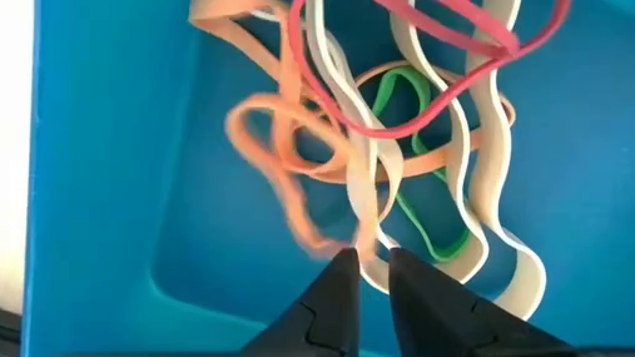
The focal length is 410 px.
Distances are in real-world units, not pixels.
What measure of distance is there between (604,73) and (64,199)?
0.160 m

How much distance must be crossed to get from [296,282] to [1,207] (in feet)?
0.383

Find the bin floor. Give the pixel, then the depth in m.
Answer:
(211,211), 0.156 m

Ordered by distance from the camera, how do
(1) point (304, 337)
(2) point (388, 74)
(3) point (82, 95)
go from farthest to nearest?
1. (2) point (388, 74)
2. (3) point (82, 95)
3. (1) point (304, 337)

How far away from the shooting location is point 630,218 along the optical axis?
0.154m

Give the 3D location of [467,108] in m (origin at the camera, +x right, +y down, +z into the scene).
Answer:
(0.049, -0.023, 0.131)

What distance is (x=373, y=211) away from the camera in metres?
0.133

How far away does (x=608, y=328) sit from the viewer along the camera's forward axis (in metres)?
0.180

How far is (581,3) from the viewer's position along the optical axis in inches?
4.74

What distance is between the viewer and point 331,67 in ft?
0.371

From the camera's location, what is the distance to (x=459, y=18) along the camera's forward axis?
4.77 inches

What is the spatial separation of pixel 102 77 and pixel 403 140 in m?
0.091

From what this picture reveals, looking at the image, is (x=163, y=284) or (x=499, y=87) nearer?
(x=499, y=87)

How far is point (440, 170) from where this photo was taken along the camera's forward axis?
14.1 centimetres

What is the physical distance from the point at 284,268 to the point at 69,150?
0.100 metres

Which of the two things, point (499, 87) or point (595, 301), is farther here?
point (595, 301)

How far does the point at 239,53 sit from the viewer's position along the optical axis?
0.428ft

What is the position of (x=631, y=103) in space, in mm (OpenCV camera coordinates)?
(107, -26, 134)
